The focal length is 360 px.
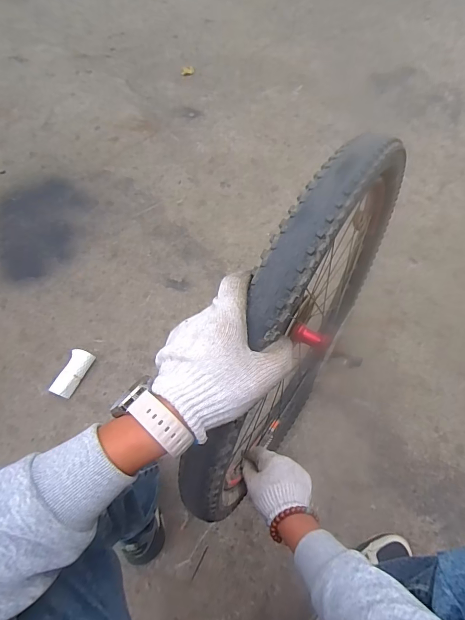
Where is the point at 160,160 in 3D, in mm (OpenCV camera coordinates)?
(-290, -604, 1471)

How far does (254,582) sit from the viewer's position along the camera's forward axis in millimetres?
740

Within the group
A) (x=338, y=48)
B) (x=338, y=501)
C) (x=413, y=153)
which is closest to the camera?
(x=338, y=501)

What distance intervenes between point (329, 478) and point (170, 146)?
52.99 inches

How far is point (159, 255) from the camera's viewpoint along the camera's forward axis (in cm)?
119.0

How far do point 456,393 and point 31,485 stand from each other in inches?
38.93

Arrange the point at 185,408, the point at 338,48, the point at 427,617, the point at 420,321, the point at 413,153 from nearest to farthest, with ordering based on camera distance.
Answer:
the point at 185,408 → the point at 427,617 → the point at 420,321 → the point at 413,153 → the point at 338,48

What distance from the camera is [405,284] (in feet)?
3.538

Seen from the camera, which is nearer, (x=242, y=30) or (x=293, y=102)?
(x=293, y=102)

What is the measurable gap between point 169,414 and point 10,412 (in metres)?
0.852

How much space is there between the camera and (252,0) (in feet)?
7.231

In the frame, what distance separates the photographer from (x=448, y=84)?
1.614 m

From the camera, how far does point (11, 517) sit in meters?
0.260

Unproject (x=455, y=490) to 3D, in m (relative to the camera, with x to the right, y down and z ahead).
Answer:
(0.495, 0.400, 0.810)

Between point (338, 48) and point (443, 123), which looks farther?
point (338, 48)

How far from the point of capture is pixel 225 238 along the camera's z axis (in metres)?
1.230

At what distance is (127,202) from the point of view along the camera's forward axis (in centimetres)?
131.3

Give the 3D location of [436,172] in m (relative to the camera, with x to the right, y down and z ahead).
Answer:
(0.743, -0.503, 1.331)

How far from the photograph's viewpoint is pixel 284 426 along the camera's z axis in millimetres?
858

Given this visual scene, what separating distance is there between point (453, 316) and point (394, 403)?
0.350 m

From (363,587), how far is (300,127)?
5.251 ft

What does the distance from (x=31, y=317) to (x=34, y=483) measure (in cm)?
93.8

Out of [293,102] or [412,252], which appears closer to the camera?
[412,252]
